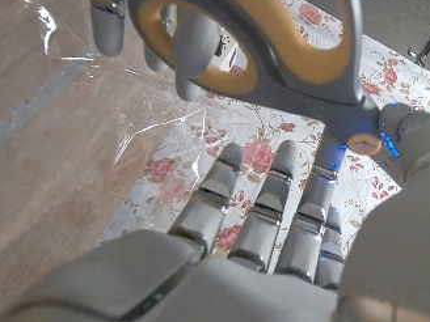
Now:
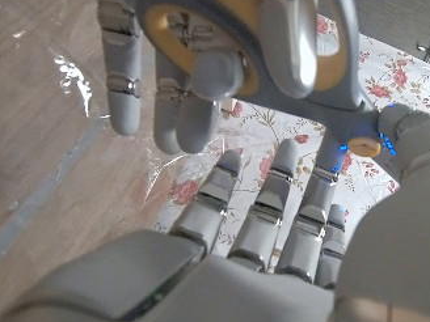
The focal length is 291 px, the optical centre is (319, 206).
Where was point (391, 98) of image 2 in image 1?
[380, 96]
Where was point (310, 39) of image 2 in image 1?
moved
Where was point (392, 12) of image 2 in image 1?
[386, 15]
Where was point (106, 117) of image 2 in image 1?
[75, 69]
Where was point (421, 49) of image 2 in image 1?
[412, 54]
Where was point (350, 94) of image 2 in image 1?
moved
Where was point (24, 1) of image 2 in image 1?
out of view
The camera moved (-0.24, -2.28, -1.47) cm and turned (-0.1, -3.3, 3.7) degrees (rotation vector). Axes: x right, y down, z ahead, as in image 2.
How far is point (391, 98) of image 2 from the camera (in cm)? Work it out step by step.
Same point in image 1: (380, 96)
Lens distortion: small, but non-square pixels can throw off triangulation
Depth by eye ≈ 95.4 cm
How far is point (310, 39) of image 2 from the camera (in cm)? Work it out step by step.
Same point in image 1: it moved, so can't triangulate
Depth by eye ≈ 9.4 cm
